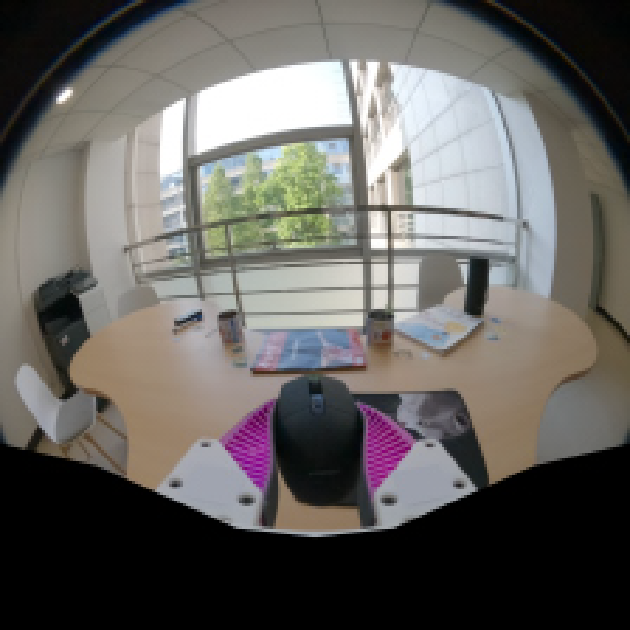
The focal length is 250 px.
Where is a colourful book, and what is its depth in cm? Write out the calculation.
Position in the image: (279, 350)
Edges: (259, 352), (360, 347)
Apparent size = √((360 − 259)² + (352 − 347)²) = 101 px
Physical size ≈ 27.3 cm
Distance = focal length × physical size / apparent size = 250 × 27.3 / 101 = 67.6 cm
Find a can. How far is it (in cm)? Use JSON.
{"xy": [229, 322], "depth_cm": 69.6}
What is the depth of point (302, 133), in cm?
160.6
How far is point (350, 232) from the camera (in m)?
1.881
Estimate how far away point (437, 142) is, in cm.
267.6
